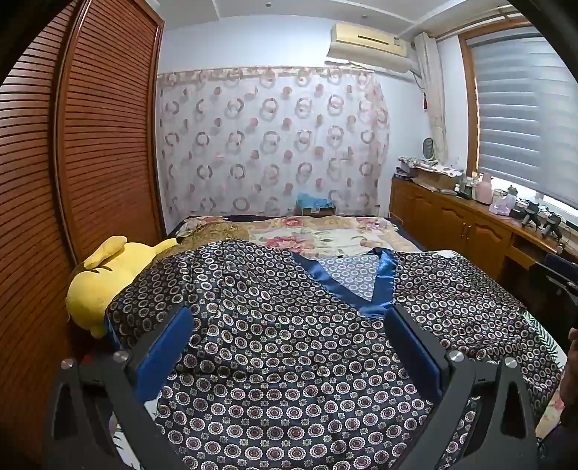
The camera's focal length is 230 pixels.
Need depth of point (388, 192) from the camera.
2264 mm
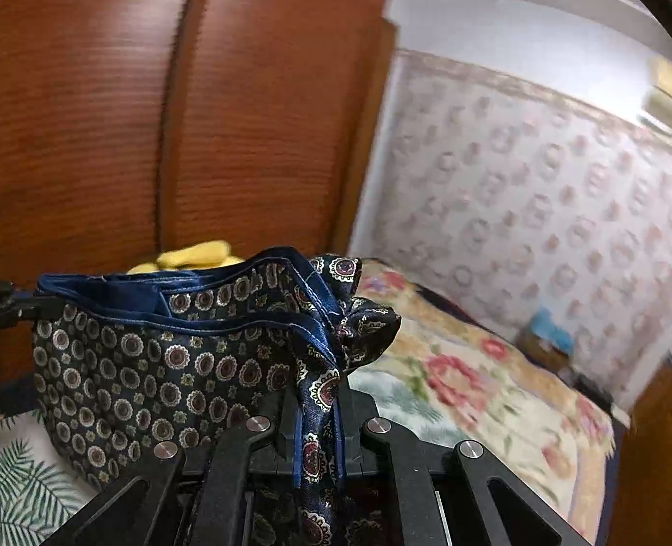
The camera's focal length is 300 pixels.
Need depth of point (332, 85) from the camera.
933 mm
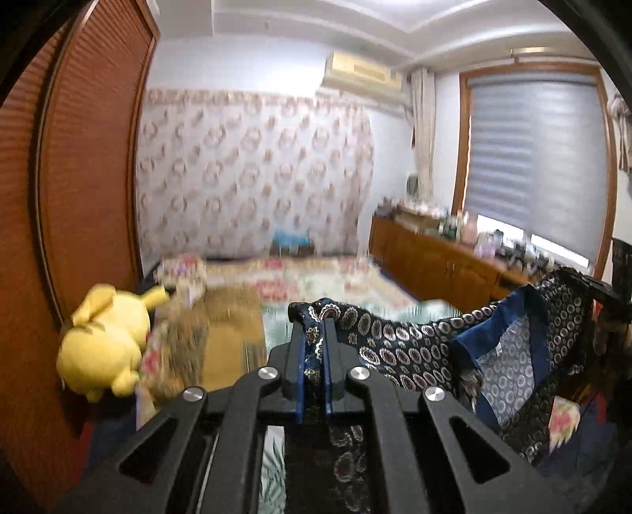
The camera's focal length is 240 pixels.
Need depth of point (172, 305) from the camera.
903 mm
